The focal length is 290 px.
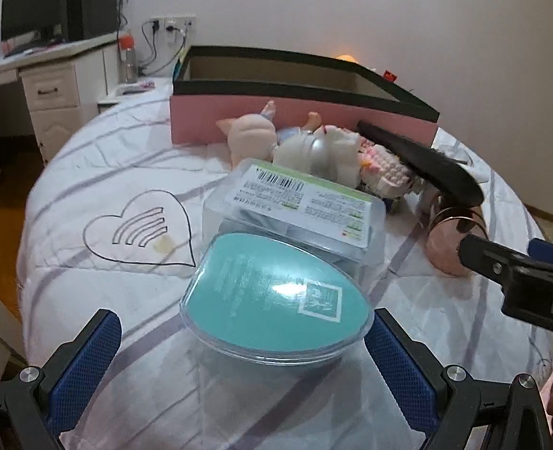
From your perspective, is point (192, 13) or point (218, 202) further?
point (192, 13)

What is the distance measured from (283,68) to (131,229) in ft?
1.26

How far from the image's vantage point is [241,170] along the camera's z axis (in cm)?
16.0

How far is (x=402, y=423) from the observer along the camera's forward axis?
96 mm

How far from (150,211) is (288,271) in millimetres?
102

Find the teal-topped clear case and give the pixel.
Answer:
(276,299)

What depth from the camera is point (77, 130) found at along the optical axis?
97.2cm

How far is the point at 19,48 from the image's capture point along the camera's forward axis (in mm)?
911

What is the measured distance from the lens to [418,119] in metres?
0.27

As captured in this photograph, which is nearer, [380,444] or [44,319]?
[380,444]

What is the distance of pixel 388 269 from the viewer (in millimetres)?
163

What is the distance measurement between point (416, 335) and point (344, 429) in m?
0.06

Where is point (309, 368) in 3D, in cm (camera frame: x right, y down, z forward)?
(1.5, 6.0, 11.2)

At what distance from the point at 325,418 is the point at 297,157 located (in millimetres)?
140

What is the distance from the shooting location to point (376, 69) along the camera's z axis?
1345 mm

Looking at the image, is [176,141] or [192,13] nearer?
[176,141]

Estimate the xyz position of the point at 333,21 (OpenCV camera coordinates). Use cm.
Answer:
(31.7, -100.1, 118.8)

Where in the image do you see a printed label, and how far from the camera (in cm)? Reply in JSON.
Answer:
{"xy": [295, 214], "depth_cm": 13.8}

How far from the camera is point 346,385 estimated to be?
0.355 feet
